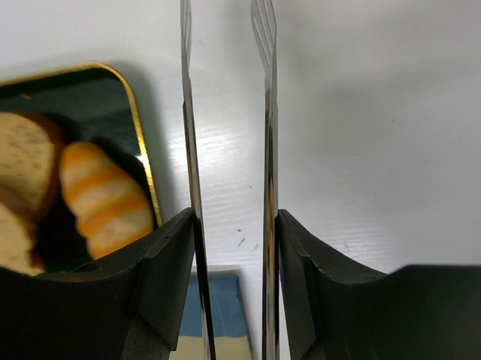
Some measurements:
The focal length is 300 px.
Query: Give me the position of the brown slice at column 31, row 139, taking the gripper's closed fingertip point as the reference, in millimetres along the camera axes (x right, y down, z forward).
Result: -172, -51, 91
Query: Vector, fingertips to the golden ridged roll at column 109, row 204, camera axes x right, y down, z forward, millimetres.
Result: -102, 2, 81
